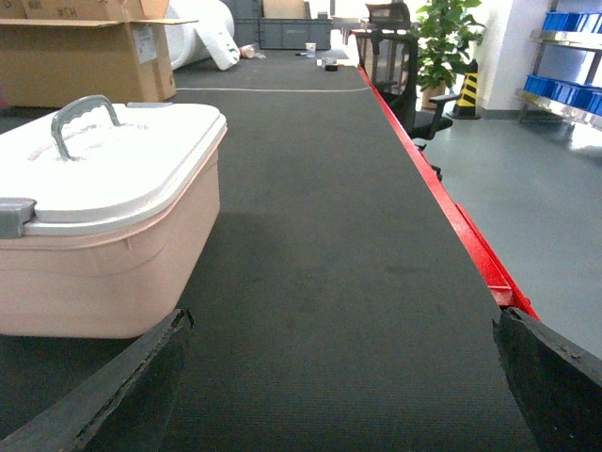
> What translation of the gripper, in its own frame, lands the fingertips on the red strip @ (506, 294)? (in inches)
9.0 inches to the right, 8.8 inches down and 11.3 inches forward
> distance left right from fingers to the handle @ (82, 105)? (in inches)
9.6 inches to the left
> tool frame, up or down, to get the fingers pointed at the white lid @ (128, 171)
Down
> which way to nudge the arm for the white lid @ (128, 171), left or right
Left
